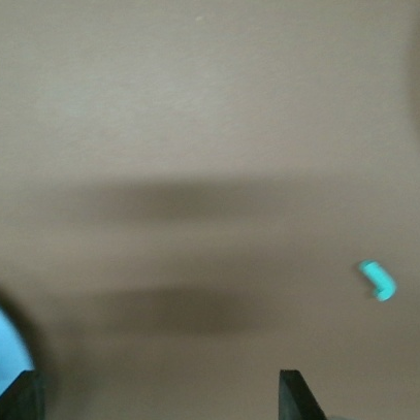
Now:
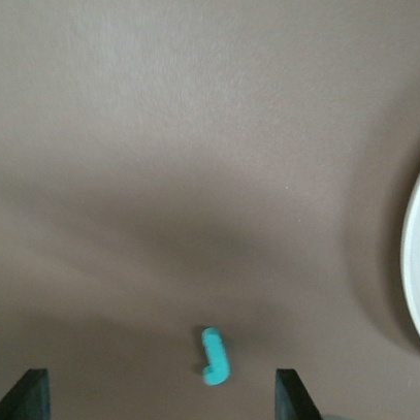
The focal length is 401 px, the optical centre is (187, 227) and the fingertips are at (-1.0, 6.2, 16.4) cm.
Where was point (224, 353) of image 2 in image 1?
[385, 273]
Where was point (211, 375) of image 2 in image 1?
[381, 293]
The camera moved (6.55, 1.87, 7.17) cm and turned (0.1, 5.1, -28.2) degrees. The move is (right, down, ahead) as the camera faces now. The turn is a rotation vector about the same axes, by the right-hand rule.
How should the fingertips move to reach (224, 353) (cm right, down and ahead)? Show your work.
In image 1: (385, 273)
Lens distortion: small
Without the rotation = (385, 273) rotated by (-0.1, -5.1, 28.2) degrees = (301, 349)
Disparity in x = 301 - 224 = 77 px
Pixels from centre = 301 - 187 = 114 px
Depth = (focal length * move right - pixels from centre * move ahead) / disparity = (401 * 6.55 - 114 * 7.17) / 77 = (2626.55 - 817.38) / 77 = 1809.17 / 77 = 23.5 cm
Right of the camera = (x - centre x) * depth / focal length = (224 - 187) * 23.5 / 401 = 2.2 cm
Down from the camera = (y - centre y) * depth / focal length = (353 - 227) * 23.5 / 401 = 7.4 cm
Offset = (right, down, depth) - fingertips = (2.2, 7.4, 23.5) - (-1.0, 6.2, 16.4) = (3.2, 1.2, 7.1) cm
If I closed now, would that point be between the fingertips? no
